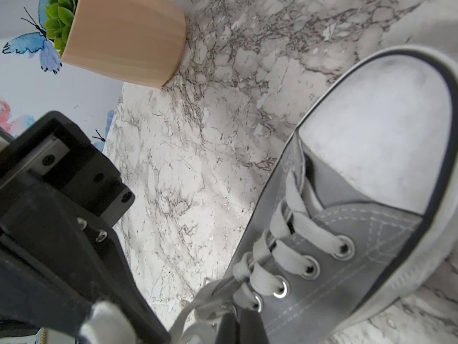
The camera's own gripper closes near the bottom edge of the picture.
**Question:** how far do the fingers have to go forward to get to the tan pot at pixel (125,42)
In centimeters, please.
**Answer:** 26.8

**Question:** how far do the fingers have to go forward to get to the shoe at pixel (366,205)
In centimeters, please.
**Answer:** 2.2

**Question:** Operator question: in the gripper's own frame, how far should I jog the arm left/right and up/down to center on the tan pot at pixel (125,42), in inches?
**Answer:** left 5.0 / up 3.5

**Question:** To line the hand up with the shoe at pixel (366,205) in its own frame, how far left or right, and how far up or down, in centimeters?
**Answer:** right 5.0 / up 3.7

